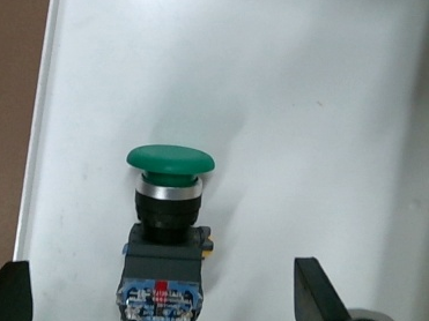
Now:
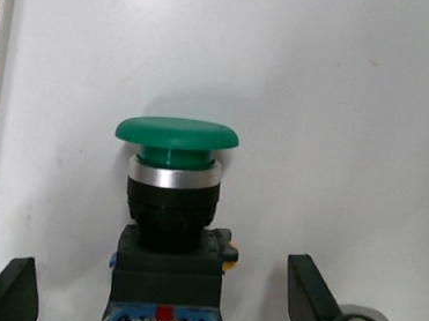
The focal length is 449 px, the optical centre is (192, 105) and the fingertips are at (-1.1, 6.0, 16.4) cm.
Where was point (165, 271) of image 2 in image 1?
[161, 257]
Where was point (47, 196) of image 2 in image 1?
[76, 202]
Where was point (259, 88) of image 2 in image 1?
[234, 121]
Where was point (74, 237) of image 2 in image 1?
[95, 231]
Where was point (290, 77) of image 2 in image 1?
[257, 113]
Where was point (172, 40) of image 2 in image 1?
[169, 87]
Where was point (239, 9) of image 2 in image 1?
[219, 63]
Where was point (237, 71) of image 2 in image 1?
[217, 108]
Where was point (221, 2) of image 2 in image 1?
[205, 58]
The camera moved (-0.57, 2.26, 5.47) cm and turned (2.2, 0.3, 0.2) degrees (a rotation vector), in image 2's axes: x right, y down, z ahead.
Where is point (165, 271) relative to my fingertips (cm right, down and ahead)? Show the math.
Match in image 1: (161, 257)
Lens distortion: small
Without the rotation = (161, 257) rotated by (-2.2, -0.3, -0.2) degrees = (159, 277)
Parallax in x = 159 − 165 = -6 px, too small to triangulate
Depth ≈ 12.9 cm
Right of the camera = (x − centre x) × depth ÷ focal length = (165 − 192) × 12.9 ÷ 449 = -0.8 cm
Down from the camera = (y − centre y) × depth ÷ focal length = (271 − 105) × 12.9 ÷ 449 = 4.8 cm
Offset = (right, down, depth) − fingertips = (-0.8, 4.8, 12.9) − (-1.1, 6.0, 16.4) = (0.3, -1.2, -3.5) cm
Between the fingers? maybe
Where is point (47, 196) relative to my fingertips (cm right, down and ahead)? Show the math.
Match in image 1: (76, 202)
Lens distortion: small
Without the rotation = (76, 202) rotated by (-2.2, -0.3, -0.2) degrees = (73, 221)
Parallax in x = 73 − 47 = 26 px
Pixels from centre = 73 − 192 = -119 px
Depth = (focal length × move right − pixels from centre × move ahead) ÷ parallax = (449 × (-0.57) − (-119) × 5.47) ÷ 26 = (-255.93 − (-650.93)) ÷ 26 = 395 ÷ 26 = 15.2 cm
Right of the camera = (x − centre x) × depth ÷ focal length = (47 − 192) × 15.2 ÷ 449 = -4.9 cm
Down from the camera = (y − centre y) × depth ÷ focal length = (196 − 105) × 15.2 ÷ 449 = 3.1 cm
Offset = (right, down, depth) − fingertips = (-4.9, 3.1, 15.2) − (-1.1, 6.0, 16.4) = (-3.8, -2.9, -1.2) cm
Between the fingers? no
